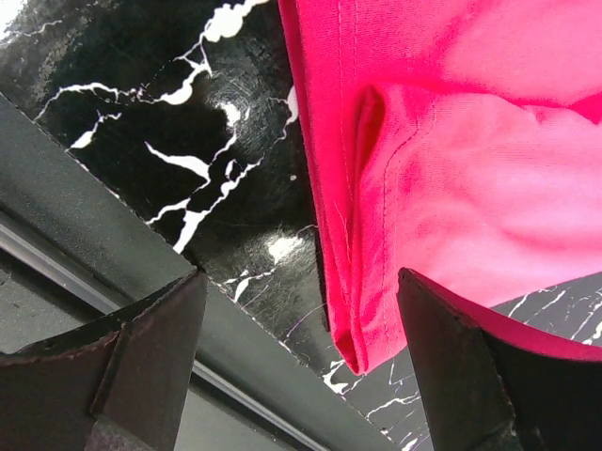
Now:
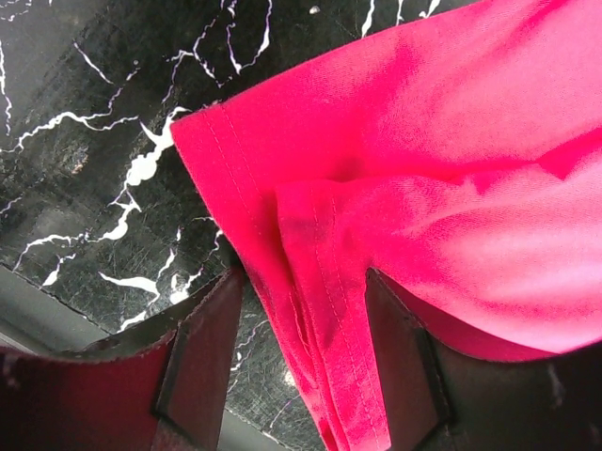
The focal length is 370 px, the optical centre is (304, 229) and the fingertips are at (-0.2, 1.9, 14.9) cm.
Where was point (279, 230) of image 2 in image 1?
[358, 130]
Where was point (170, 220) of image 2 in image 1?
[242, 94]
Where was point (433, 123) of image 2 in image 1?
[509, 49]
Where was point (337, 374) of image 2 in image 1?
[369, 282]
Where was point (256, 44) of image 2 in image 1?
out of view
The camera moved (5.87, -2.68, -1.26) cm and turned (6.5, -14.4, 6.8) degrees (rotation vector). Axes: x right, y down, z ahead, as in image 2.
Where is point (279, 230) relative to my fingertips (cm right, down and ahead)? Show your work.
In image 1: (358, 130)
Lens distortion: small
Without the rotation = (358, 130) rotated by (-6.5, 14.4, -6.8) degrees = (445, 157)
Disparity in x = 445 - 279 = 166 px
Pixels from centre = 445 - 304 = 141 px
Depth = (focal length * move right - pixels from centre * move ahead) / disparity = (370 * 5.87 - 141 * (-1.26)) / 166 = (2171.9 - (-177.66)) / 166 = 2349.56 / 166 = 14.2 cm
Right of the camera = (x - centre x) * depth / focal length = (279 - 304) * 14.2 / 370 = -1.0 cm
Down from the camera = (y - centre y) * depth / focal length = (230 - 229) * 14.2 / 370 = 0.0 cm
From the fingertips = (right, down, depth) - fingertips = (-1.0, 0.0, 14.2) - (-0.2, 1.9, 14.9) = (-0.8, -1.9, -0.7) cm
Between the fingers? maybe
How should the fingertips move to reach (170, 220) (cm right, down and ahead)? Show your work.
In image 1: (242, 94)
Lens distortion: small
Without the rotation = (242, 94) rotated by (-6.5, 14.4, -6.8) degrees = (324, 144)
Disparity in x = 324 - 170 = 154 px
Pixels from centre = 324 - 304 = 20 px
Depth = (focal length * move right - pixels from centre * move ahead) / disparity = (370 * 5.87 - 20 * (-1.26)) / 154 = (2171.9 - (-25.2)) / 154 = 2197.1 / 154 = 14.3 cm
Right of the camera = (x - centre x) * depth / focal length = (170 - 304) * 14.3 / 370 = -5.2 cm
Down from the camera = (y - centre y) * depth / focal length = (220 - 229) * 14.3 / 370 = -0.3 cm
From the fingertips = (right, down, depth) - fingertips = (-5.2, -0.3, 14.3) - (-0.2, 1.9, 14.9) = (-5.0, -2.2, -0.6) cm
Between the fingers? no
